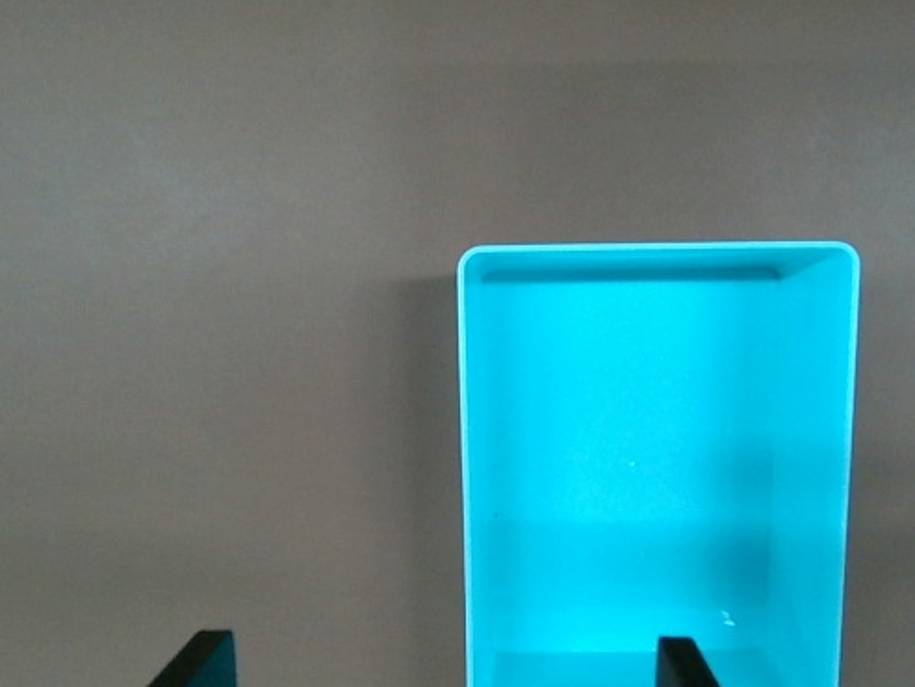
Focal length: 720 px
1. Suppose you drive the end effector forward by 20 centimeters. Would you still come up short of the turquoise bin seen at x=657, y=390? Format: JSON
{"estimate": true}
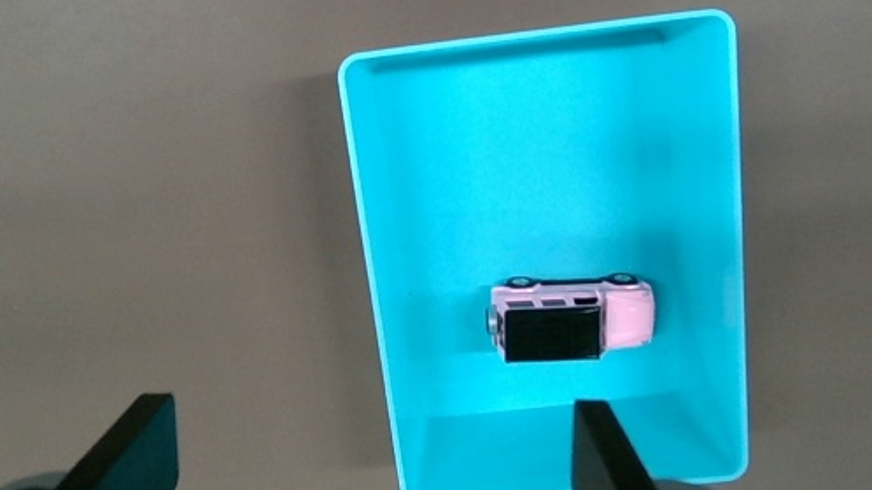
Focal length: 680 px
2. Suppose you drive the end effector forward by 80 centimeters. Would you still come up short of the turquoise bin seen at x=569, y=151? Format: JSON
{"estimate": false}
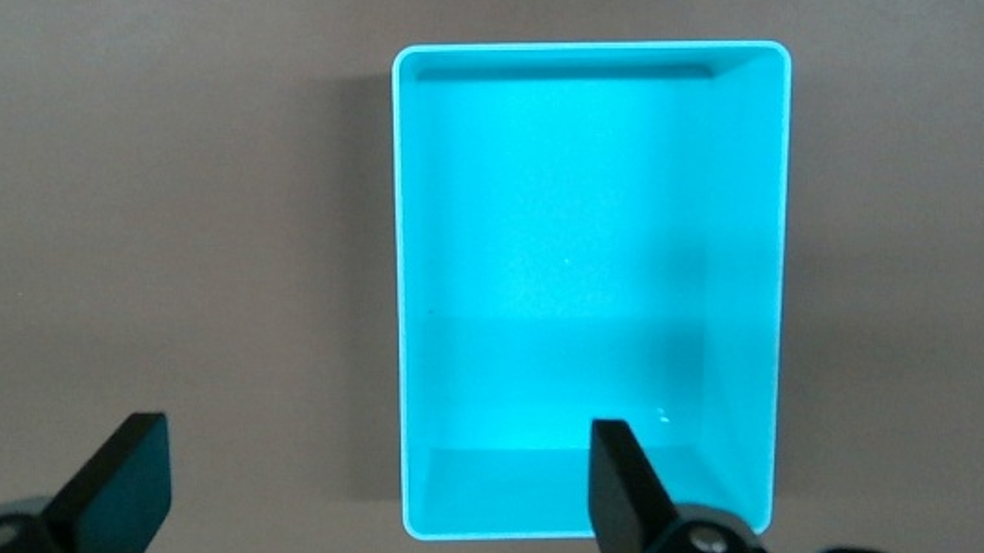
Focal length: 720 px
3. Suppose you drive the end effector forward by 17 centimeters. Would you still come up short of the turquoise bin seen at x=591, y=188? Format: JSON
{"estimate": true}
